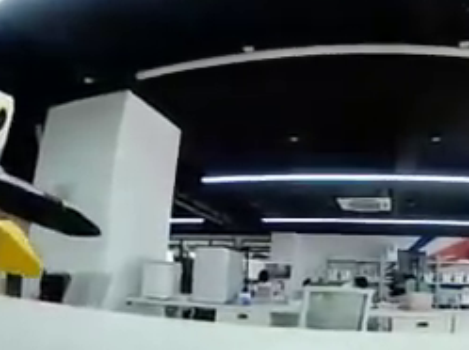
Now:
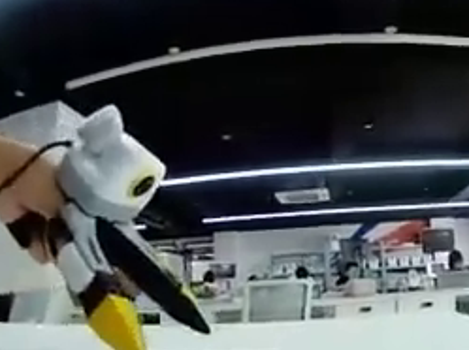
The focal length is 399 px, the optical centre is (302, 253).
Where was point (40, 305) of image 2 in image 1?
[97, 290]
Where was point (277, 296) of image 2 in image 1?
[334, 303]
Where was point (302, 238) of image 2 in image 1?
[359, 245]
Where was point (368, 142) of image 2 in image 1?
[433, 155]
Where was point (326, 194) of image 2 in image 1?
[388, 204]
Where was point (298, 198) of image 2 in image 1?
[360, 205]
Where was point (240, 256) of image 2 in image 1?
[296, 258]
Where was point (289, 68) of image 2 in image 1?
[361, 75]
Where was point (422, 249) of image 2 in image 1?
out of view
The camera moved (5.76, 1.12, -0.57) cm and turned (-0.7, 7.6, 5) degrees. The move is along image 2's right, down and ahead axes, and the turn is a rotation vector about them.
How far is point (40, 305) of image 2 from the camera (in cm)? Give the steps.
In image 1: (97, 290)
Lens distortion: too large to triangulate
Estimated depth ≈ 176.7 cm
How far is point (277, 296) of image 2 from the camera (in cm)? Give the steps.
In image 1: (334, 303)
Lens distortion: small
With the camera's turn undone = (334, 303) rotated by (0.7, -7.6, -5) degrees = (285, 297)
Disparity in x = 285 - 277 = 8 px, too small to triangulate
Estimated depth ≈ 241.1 cm
